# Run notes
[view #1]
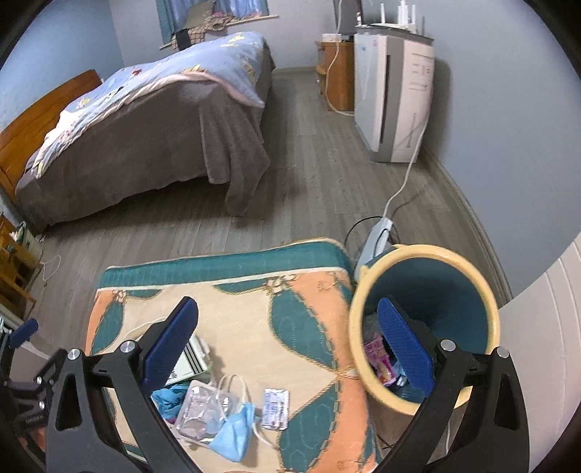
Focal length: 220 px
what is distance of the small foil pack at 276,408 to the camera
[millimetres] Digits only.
222
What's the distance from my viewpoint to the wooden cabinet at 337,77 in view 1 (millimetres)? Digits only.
1115
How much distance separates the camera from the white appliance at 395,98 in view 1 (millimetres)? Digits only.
659
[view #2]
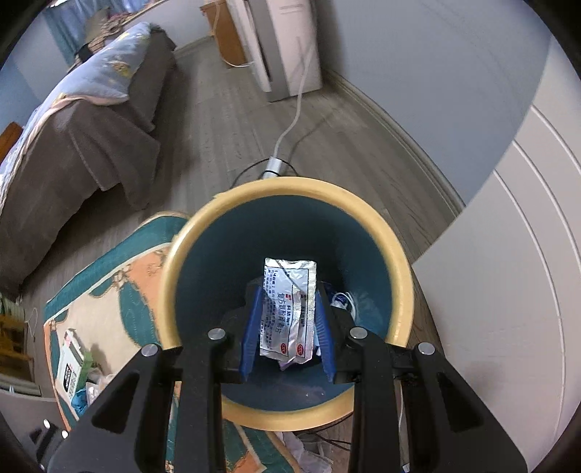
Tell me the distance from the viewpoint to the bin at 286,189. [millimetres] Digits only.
245
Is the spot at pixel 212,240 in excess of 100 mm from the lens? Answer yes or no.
Yes
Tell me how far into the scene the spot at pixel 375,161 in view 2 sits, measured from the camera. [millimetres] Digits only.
562
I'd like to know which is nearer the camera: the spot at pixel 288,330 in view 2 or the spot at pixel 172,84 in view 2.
spot at pixel 288,330 in view 2
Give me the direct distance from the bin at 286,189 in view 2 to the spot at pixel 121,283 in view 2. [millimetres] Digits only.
275
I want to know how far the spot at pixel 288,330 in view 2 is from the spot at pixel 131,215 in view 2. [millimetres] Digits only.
795
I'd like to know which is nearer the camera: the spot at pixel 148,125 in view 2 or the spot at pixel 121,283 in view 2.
spot at pixel 121,283 in view 2
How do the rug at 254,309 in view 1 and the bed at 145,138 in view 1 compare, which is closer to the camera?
rug
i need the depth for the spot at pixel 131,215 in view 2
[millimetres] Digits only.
659
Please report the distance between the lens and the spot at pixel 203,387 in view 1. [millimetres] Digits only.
225
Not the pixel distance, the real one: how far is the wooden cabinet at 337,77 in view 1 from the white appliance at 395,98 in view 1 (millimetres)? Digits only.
671
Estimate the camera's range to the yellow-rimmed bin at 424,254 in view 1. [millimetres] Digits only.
311
